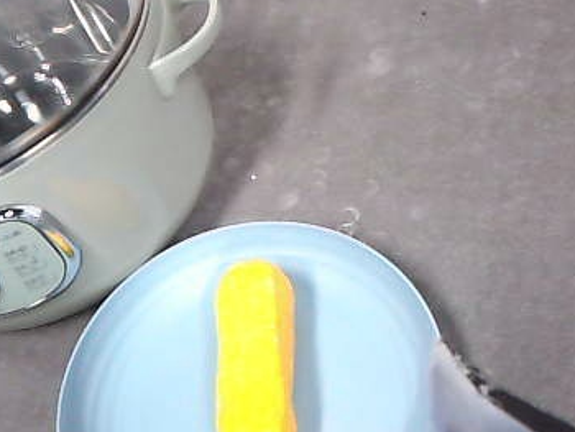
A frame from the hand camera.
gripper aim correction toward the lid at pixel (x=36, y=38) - left 10.1 cm, up 1.1 cm
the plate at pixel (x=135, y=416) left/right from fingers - left 2.3 cm
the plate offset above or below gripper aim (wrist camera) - down 16.7 cm
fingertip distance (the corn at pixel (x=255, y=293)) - 25.3 cm
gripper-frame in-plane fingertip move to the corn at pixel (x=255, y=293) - right 4.0 cm, down 9.5 cm
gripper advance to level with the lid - 43.0 cm
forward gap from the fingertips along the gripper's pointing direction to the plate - 22.6 cm
